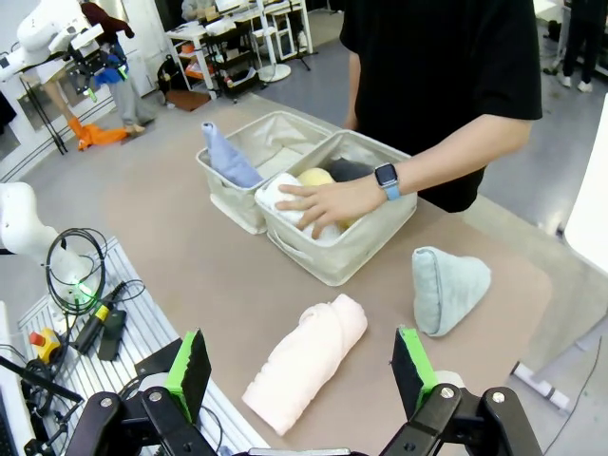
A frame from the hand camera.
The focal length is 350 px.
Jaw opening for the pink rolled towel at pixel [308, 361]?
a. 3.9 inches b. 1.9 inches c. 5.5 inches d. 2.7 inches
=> a
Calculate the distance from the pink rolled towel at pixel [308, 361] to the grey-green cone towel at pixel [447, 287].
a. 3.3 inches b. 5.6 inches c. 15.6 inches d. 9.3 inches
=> d
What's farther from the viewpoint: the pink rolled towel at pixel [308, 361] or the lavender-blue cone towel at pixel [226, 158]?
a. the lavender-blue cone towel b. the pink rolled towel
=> a
